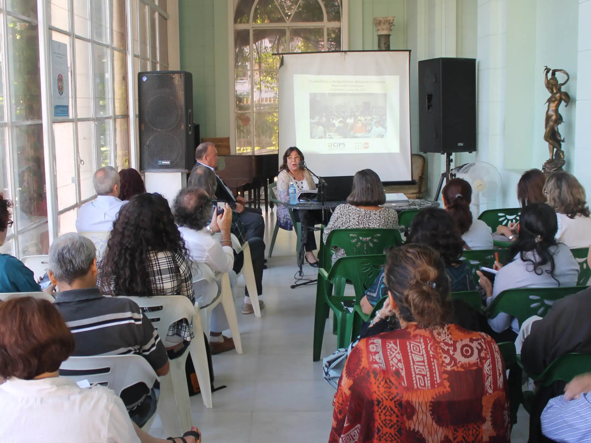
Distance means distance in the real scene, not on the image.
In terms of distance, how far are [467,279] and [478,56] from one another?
484 centimetres

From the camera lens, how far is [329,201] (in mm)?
5870

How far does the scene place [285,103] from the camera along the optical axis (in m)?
8.64

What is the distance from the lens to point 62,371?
211 cm

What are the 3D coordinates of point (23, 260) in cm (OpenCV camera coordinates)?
(-162, 23, 392)

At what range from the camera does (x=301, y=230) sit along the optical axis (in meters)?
5.82

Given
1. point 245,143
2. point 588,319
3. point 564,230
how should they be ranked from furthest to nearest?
point 245,143 → point 564,230 → point 588,319

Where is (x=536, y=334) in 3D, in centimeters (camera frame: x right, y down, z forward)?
(77, 36, 216)

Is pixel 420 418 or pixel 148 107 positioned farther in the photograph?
pixel 148 107

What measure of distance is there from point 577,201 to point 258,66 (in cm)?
768

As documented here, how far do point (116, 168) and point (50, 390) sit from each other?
548 centimetres

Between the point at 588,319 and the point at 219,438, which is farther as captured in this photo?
the point at 219,438

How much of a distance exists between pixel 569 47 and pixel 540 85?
2.21ft

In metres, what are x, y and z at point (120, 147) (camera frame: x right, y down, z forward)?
(-1.86, -0.79, 7.01)

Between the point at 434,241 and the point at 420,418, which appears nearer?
the point at 420,418

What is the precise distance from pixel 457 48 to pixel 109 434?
8.26 metres

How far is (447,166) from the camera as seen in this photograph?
7.36 metres

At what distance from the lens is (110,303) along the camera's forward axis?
85.3 inches

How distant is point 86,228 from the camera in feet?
14.0

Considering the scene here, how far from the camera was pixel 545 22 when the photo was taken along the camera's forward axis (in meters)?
6.17

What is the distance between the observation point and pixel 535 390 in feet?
7.19

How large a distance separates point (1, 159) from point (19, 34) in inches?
36.8

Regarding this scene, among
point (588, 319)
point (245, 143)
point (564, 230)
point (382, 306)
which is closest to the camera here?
point (588, 319)
